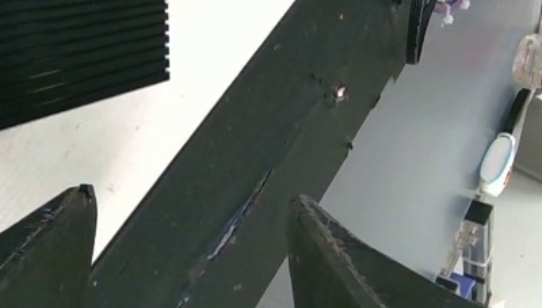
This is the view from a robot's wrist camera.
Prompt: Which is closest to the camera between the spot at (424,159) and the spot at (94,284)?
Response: the spot at (94,284)

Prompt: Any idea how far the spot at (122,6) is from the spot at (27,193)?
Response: ~7.1 cm

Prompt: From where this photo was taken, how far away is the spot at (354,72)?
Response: ~37.4 cm

